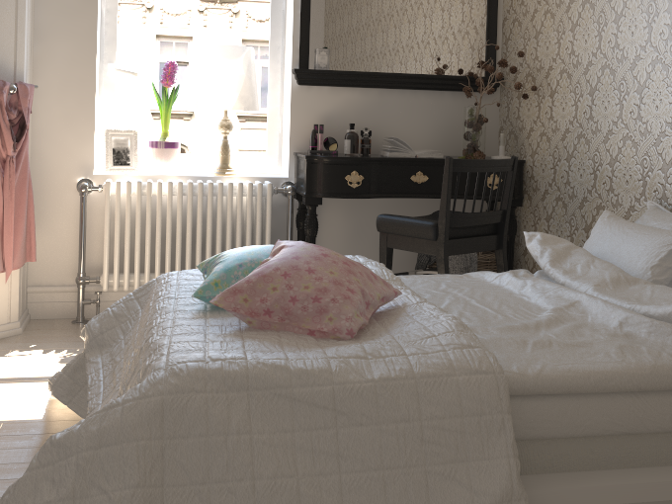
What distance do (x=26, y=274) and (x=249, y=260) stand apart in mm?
2224

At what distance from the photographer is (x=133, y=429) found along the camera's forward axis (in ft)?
5.37

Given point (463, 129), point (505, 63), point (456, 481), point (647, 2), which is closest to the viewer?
point (456, 481)

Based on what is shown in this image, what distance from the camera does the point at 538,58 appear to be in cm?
410

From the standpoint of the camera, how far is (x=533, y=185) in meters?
4.20

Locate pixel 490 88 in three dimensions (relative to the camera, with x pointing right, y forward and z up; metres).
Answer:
(0.76, 4.19, 0.80)

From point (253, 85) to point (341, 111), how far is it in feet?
1.54

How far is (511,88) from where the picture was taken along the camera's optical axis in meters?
4.42

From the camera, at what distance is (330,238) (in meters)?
4.50

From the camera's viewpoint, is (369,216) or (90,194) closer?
(90,194)

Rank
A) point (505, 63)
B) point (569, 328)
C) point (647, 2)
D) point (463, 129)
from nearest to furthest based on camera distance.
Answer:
point (569, 328) → point (647, 2) → point (505, 63) → point (463, 129)

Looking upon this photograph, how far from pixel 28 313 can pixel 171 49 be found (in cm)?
148

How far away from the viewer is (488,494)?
1.70 m

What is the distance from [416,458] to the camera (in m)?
1.71

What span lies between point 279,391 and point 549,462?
590 millimetres

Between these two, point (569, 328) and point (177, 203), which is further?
point (177, 203)

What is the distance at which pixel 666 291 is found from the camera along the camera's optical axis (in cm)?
237

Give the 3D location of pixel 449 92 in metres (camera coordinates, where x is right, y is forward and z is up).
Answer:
(0.59, 4.51, 0.84)

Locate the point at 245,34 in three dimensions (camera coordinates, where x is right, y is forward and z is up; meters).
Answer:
(-0.48, 4.50, 1.14)

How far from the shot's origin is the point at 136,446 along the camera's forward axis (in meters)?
1.62

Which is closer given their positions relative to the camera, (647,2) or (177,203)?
(647,2)

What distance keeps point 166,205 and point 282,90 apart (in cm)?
88

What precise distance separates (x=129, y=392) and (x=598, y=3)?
268 cm
